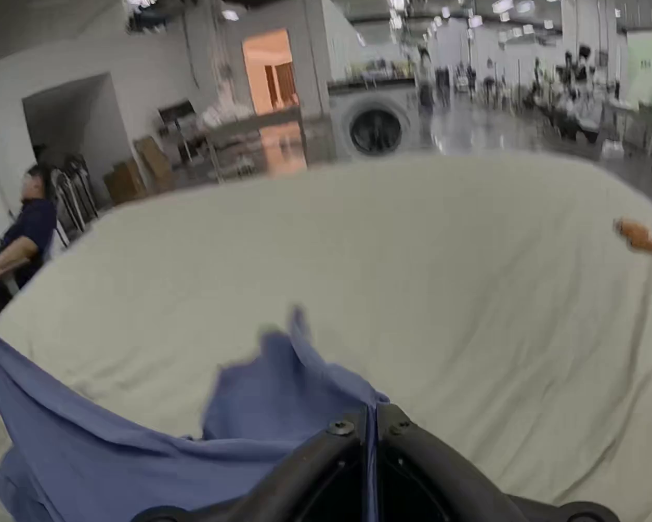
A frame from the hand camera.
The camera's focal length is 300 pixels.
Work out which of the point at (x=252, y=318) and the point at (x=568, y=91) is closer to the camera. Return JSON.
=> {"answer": "point at (x=252, y=318)"}
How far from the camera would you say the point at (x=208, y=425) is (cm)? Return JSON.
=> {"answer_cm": 24.4}
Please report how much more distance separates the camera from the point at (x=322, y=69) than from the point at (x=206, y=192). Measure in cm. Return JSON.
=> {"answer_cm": 479.7}
